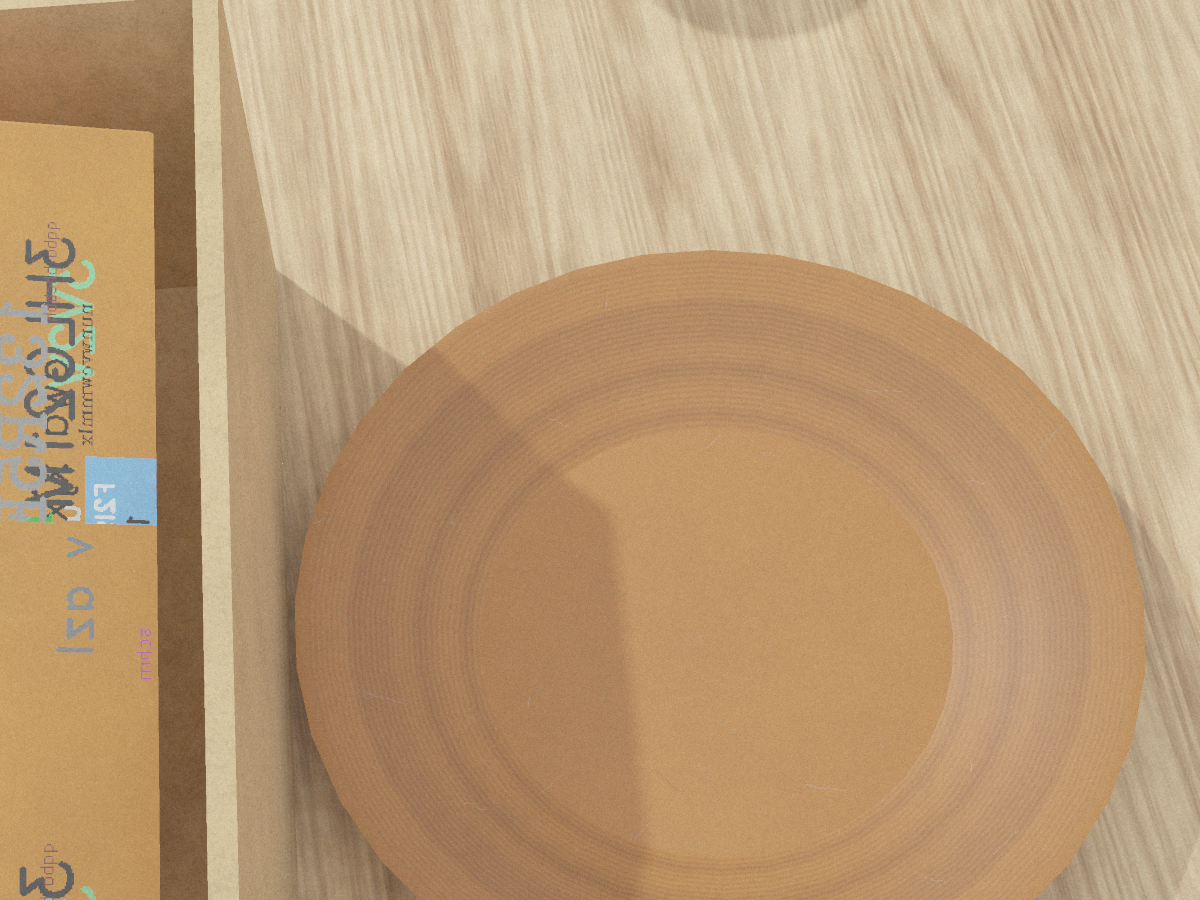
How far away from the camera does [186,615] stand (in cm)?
62.0

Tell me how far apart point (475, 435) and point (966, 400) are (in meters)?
0.124

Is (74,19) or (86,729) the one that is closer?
(86,729)

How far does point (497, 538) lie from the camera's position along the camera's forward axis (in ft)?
2.062

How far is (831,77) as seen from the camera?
2.316ft

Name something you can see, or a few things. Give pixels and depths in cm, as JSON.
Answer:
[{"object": "plate", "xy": [719, 600], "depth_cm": 62.1}]

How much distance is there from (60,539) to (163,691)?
110 millimetres

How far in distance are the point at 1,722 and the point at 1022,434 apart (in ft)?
0.878

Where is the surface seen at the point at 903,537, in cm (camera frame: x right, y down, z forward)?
(7.6, 2.2, 63.0)

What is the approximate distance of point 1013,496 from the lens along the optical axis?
62.5 cm

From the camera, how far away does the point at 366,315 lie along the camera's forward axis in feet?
2.187

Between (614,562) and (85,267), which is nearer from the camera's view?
(85,267)

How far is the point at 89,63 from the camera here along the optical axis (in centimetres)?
58.4

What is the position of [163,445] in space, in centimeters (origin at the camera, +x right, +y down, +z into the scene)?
(-11.2, -0.1, 64.4)

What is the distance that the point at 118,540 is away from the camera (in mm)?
511

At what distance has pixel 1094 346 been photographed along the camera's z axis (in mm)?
662

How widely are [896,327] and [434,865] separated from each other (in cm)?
18.4
